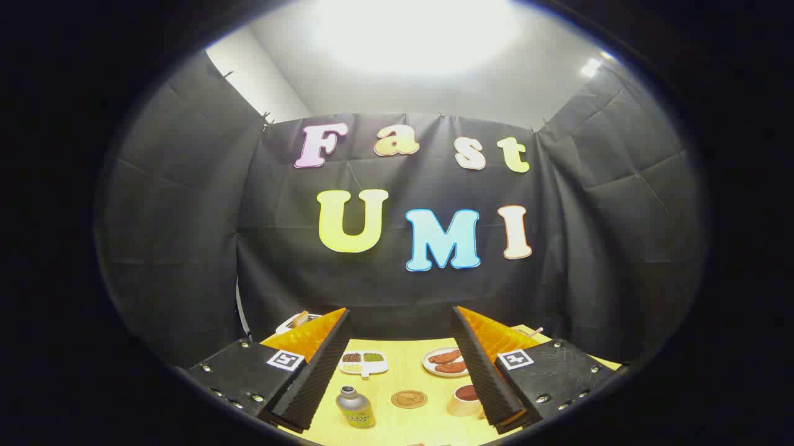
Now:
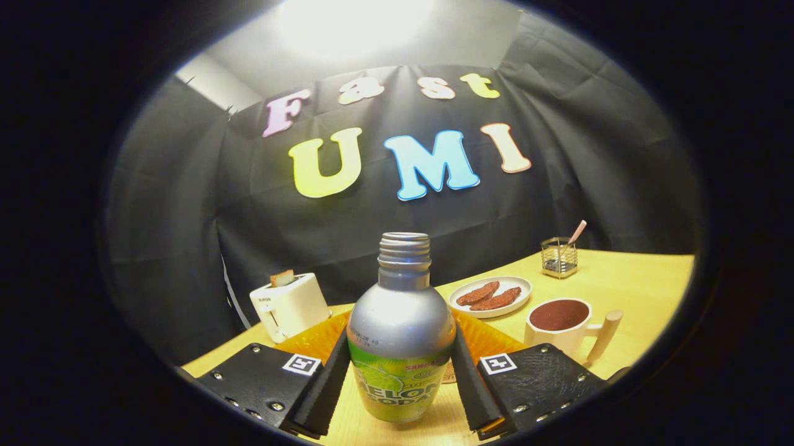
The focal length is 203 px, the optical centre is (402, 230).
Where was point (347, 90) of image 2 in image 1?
[384, 138]
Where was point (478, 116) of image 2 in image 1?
[500, 193]
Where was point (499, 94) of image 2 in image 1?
[528, 167]
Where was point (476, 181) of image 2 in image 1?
[477, 263]
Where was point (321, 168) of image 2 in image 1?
[344, 224]
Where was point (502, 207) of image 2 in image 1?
[490, 288]
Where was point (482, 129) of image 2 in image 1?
[499, 210]
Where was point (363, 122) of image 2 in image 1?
[391, 183]
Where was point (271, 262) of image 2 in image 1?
[284, 290]
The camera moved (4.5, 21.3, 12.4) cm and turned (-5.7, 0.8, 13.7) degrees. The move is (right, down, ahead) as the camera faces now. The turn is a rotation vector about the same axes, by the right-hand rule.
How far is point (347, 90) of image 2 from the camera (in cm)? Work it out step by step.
Same point in image 1: (384, 138)
Lens distortion: too large to triangulate
Depth ~ 75.5 cm
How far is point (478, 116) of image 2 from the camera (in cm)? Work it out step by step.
Same point in image 1: (500, 193)
Lens distortion: too large to triangulate
Depth ~ 76.3 cm
